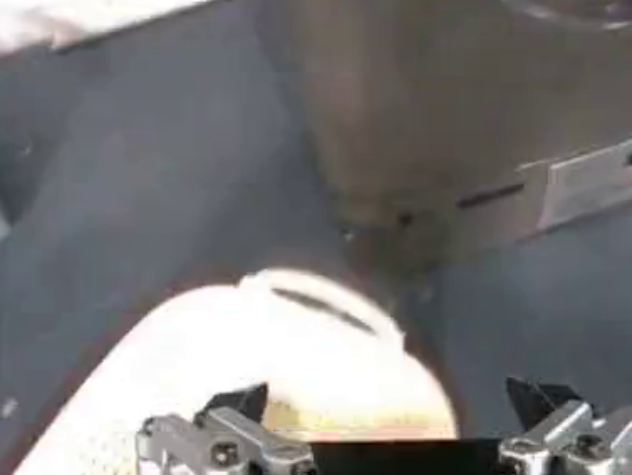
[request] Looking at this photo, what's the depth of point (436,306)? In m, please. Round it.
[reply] Around 0.65 meters
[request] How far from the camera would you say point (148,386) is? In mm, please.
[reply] Around 464 millimeters
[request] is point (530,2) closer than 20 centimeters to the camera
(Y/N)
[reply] N
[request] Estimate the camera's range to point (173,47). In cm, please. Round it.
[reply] Around 113 centimeters
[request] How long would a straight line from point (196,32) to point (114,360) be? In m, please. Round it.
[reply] Around 0.87 meters
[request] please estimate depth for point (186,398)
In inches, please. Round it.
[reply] Around 19 inches
